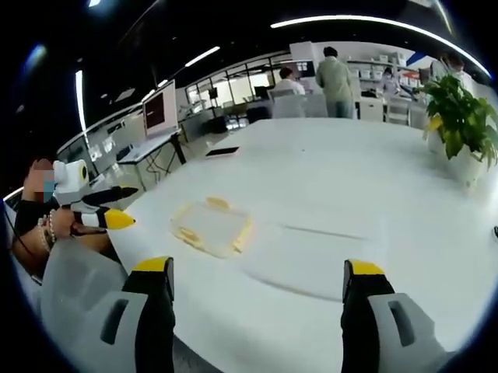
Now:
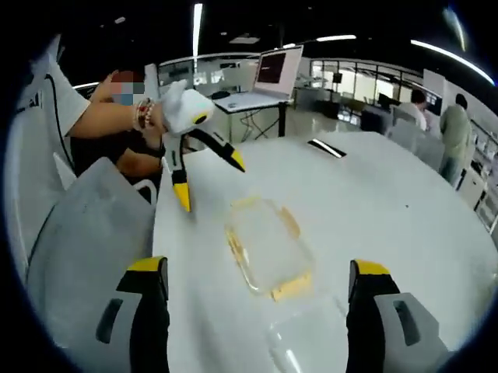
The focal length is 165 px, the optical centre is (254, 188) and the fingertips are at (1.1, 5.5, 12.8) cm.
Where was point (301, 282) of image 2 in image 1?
[248, 229]
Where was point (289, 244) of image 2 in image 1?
[226, 216]
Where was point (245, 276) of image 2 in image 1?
[210, 253]
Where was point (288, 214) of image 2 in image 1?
[213, 198]
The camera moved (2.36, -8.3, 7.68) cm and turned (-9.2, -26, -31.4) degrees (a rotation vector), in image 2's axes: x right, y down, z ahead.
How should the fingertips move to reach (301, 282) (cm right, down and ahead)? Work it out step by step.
Match in image 1: (248, 229)
Lens distortion: too large to triangulate
Depth ≈ 20.2 cm
Right of the camera ≈ 6.7 cm
Down from the camera ≈ 13.4 cm
From the fingertips = (right, down, depth) - fingertips = (6.7, 13.4, 20.2) - (1.1, 5.5, 12.8) = (5.6, 7.9, 7.4) cm
Is that point where the fingertips would close? no
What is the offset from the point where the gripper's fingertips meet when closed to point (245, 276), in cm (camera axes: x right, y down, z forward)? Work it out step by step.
Match in image 1: (210, 253)
Lens distortion: too large to triangulate
Depth ≈ 21.3 cm
Right of the camera ≈ -1.3 cm
Down from the camera ≈ 12.5 cm
From the fingertips = (right, down, depth) - fingertips = (-1.3, 12.5, 21.3) - (1.1, 5.5, 12.8) = (-2.4, 7.0, 8.5) cm
Is that point where the fingertips would close? no
